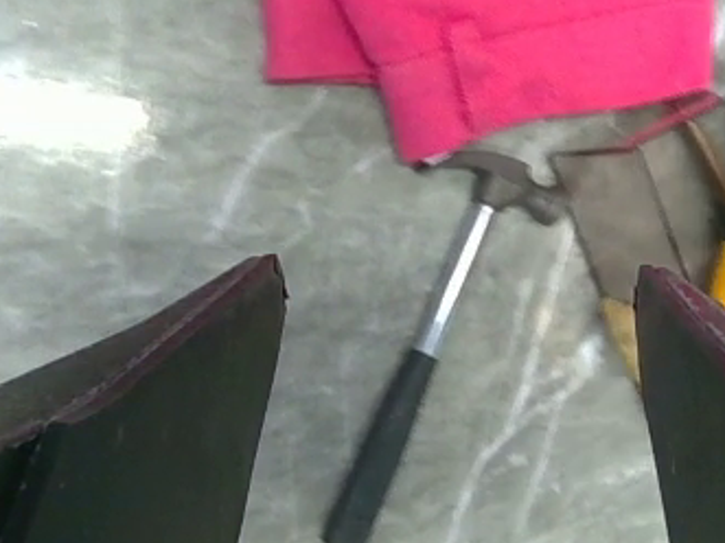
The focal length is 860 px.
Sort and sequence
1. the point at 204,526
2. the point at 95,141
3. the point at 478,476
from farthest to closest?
the point at 478,476, the point at 95,141, the point at 204,526

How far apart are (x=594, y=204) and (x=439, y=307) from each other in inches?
3.42

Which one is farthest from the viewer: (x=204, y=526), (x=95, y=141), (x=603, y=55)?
(x=603, y=55)

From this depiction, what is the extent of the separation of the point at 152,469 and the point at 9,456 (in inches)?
1.12

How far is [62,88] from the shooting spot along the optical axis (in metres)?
0.306

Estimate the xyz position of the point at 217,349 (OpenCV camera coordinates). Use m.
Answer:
(-0.019, 0.010, 0.120)

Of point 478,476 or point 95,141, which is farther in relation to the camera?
point 478,476

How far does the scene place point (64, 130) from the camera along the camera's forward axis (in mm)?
308

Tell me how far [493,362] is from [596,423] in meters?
0.060

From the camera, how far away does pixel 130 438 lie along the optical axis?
0.095 meters

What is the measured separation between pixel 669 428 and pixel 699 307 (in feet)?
0.065

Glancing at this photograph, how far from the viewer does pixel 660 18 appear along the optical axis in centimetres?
34.4

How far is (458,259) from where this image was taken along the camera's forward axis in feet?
1.148

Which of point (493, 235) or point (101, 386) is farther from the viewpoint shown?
point (493, 235)

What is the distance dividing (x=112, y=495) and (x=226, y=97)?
247 millimetres

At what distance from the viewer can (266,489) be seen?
1.116 feet

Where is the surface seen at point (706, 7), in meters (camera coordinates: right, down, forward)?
(0.151, -0.116, 0.352)

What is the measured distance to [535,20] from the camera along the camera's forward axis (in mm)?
330

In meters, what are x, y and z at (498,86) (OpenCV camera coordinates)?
(0.054, -0.074, 0.334)

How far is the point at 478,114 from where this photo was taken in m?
0.332

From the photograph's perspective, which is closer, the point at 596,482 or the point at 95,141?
the point at 95,141

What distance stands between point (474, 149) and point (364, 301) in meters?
0.077

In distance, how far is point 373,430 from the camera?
34.4 cm
